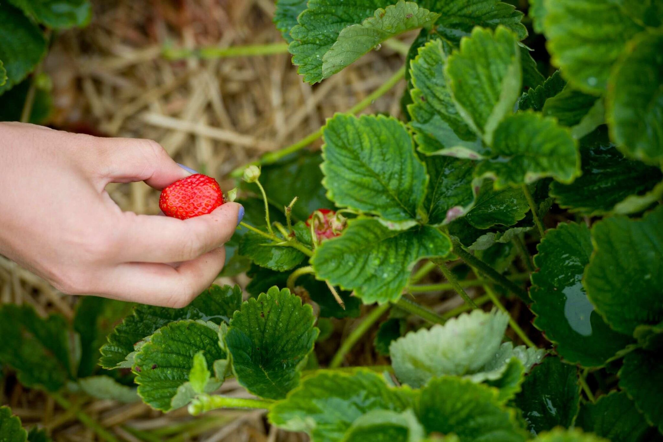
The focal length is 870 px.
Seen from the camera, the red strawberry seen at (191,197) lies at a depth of 16.1 in.
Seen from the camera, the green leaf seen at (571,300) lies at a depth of 15.1 in.
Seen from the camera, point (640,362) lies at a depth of 14.3 in.
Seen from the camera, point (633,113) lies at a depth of 12.4 in.
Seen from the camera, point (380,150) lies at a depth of 14.7 in.
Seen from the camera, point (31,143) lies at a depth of 15.6 in.
